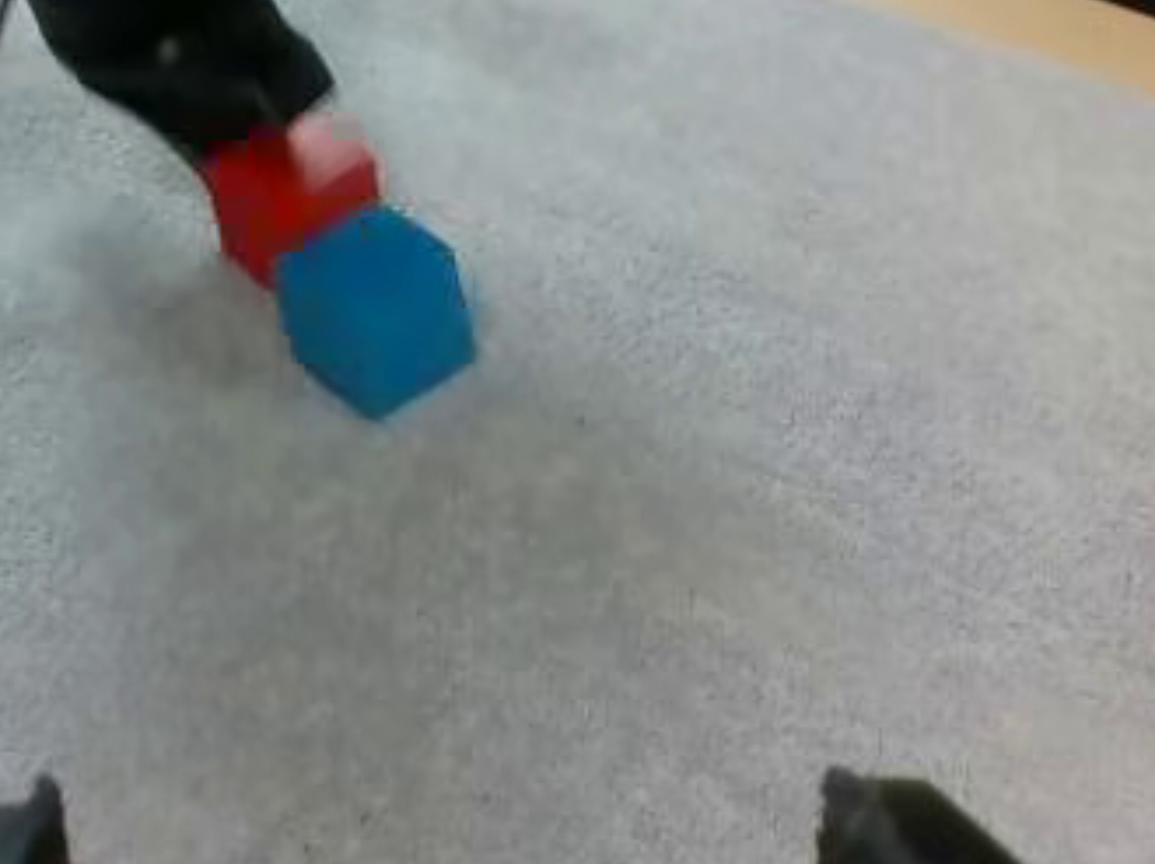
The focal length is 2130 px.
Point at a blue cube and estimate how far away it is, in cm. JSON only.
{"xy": [379, 327], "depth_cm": 59.1}
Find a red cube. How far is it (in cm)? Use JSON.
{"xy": [285, 187], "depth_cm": 62.4}
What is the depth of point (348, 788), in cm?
51.6
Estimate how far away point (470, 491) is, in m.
0.584
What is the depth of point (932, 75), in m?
0.694
